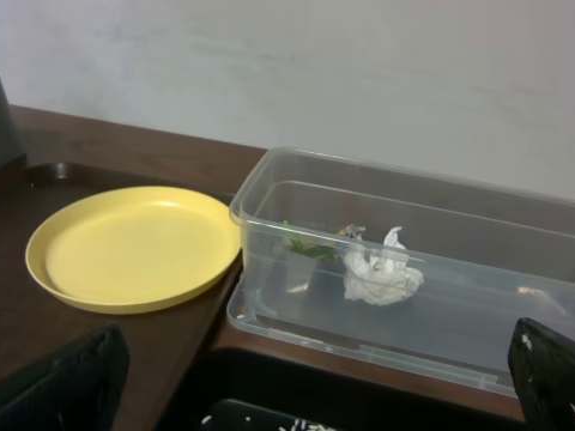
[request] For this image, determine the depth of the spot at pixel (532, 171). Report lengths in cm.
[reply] ~54.7 centimeters
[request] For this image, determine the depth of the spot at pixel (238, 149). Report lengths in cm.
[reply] ~62.3 centimeters
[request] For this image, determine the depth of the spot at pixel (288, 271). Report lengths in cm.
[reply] ~28.7 centimeters
